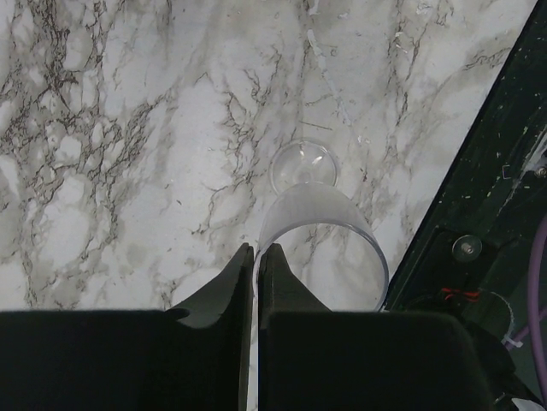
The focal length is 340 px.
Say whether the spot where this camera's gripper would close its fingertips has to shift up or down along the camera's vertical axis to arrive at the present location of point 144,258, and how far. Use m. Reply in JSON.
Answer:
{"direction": "down", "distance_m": 0.034}

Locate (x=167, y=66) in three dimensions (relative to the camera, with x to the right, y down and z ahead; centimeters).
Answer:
(-10.0, -13.1, 30.3)

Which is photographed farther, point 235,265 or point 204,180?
point 204,180

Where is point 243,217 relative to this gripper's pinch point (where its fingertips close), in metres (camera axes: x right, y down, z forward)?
(-0.027, -0.010, 0.198)

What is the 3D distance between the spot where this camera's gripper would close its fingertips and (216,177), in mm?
199

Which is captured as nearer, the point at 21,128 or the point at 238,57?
the point at 238,57

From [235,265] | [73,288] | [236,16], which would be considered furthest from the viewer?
[73,288]

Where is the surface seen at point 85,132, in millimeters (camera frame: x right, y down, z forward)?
(-187, -76, 324)

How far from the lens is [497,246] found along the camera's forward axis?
34.8 cm

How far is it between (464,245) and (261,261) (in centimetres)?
30.5

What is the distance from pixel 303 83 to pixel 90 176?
0.759 ft

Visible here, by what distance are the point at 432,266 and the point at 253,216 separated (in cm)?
19.9

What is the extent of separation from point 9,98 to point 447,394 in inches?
16.20

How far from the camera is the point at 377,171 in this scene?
328 millimetres

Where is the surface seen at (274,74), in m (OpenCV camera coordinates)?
(-0.002, -0.122, 0.303)

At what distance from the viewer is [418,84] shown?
30.2 centimetres

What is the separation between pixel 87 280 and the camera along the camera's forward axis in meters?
0.38

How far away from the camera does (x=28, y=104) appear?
0.32 metres

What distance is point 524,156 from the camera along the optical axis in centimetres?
32.0

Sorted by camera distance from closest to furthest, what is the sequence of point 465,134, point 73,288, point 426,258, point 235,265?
1. point 235,265
2. point 465,134
3. point 426,258
4. point 73,288

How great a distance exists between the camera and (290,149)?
324 millimetres

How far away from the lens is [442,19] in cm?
28.5

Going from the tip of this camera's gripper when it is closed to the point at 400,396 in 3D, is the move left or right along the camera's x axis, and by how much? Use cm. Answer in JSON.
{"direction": "right", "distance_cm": 1.8}

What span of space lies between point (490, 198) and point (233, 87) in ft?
0.90

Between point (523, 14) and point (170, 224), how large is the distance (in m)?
0.38

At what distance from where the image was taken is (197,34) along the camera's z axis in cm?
29.4

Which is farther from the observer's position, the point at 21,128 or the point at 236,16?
the point at 21,128
